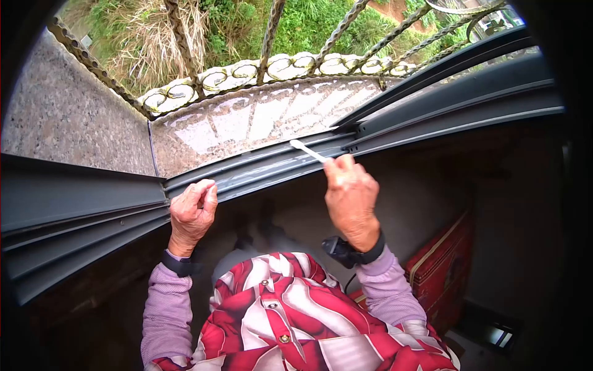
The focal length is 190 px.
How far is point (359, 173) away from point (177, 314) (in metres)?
0.365

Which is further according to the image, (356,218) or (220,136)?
(220,136)

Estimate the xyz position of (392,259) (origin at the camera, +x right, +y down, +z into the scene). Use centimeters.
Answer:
(17.6, 11.5, 26.4)

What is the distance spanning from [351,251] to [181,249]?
0.892ft

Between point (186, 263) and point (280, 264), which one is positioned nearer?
point (186, 263)

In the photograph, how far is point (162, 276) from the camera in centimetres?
24.0

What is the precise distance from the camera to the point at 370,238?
245mm

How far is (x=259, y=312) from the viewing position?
20.7 cm

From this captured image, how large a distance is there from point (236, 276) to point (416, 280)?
129.5 centimetres

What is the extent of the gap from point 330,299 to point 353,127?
0.351 metres

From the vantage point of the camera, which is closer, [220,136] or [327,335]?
[327,335]

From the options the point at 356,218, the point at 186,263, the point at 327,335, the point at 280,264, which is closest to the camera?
the point at 327,335

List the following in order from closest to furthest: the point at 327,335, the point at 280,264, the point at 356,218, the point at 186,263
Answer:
the point at 327,335 → the point at 356,218 → the point at 186,263 → the point at 280,264

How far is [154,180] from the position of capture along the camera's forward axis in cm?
29.3

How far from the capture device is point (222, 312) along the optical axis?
21.3 cm

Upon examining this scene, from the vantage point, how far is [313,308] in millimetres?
212

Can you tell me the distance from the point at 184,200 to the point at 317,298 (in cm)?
23.5

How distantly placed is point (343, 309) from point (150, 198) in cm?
34.6

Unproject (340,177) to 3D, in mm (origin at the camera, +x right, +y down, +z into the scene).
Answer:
(71, -17, 243)

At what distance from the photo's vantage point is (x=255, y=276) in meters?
0.334

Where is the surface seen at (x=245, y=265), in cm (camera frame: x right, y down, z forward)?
(-8.7, 16.2, 38.0)

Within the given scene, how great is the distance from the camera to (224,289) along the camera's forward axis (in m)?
0.350

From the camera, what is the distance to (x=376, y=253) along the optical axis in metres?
0.249
